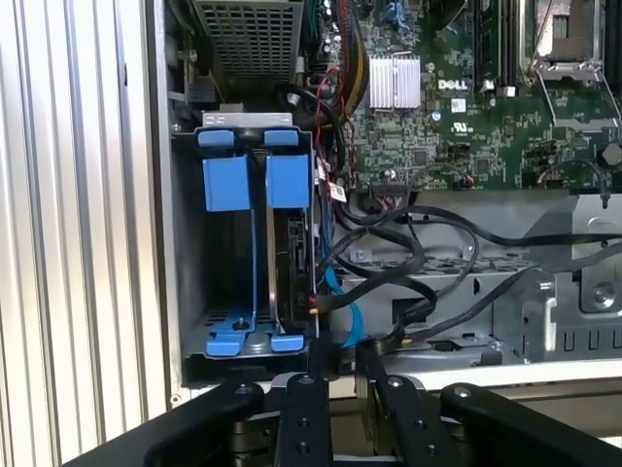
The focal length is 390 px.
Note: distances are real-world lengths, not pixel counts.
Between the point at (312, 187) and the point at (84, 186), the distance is 9.1 in.
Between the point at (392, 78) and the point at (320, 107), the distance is 4.2 in.
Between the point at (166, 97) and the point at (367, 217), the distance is 7.9 in.
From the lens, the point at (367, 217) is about 13.1 in away.
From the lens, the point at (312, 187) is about 7.8 in away.
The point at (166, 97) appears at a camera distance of 6.9 in.
